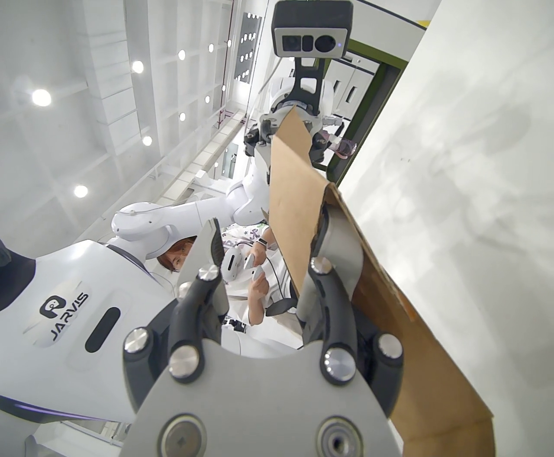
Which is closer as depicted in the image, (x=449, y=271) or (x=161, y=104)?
(x=449, y=271)

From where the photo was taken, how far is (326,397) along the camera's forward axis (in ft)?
0.165

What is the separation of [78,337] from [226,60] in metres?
7.256

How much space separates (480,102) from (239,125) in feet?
21.872

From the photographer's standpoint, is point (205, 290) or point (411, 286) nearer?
point (205, 290)

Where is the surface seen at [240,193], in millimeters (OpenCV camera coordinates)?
(-83, -52, 506)

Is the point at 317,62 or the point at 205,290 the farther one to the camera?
the point at 317,62

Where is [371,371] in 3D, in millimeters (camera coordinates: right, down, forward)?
(30, 49, 60)

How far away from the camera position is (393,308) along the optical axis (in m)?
0.091

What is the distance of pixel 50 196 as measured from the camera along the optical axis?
10.497ft

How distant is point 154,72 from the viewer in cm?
404.9

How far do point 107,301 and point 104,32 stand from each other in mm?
4995

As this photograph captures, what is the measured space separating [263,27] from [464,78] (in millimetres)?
6648

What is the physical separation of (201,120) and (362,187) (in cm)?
655.7

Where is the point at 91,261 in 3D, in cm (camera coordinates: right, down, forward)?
(-32.6, 8.5, 34.6)

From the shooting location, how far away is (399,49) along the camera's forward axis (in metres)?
1.084

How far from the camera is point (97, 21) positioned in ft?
9.684

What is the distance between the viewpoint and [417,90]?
34.0 centimetres

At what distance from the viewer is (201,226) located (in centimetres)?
51.3

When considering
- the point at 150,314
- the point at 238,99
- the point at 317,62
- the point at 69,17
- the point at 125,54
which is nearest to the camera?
the point at 317,62

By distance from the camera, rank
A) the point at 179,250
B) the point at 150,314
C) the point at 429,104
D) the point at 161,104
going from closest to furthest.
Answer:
the point at 429,104 → the point at 150,314 → the point at 179,250 → the point at 161,104

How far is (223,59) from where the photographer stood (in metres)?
5.773

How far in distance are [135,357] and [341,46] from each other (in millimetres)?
245
